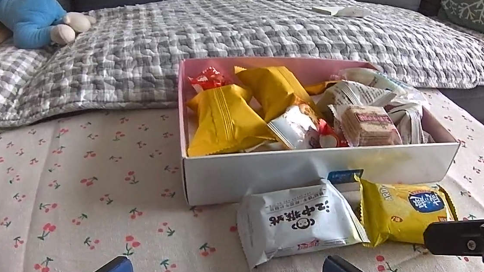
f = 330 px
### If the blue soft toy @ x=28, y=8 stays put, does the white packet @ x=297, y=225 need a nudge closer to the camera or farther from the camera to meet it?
farther

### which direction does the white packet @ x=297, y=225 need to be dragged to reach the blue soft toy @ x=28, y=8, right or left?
left

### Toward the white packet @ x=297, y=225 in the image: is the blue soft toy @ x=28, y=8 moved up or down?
down

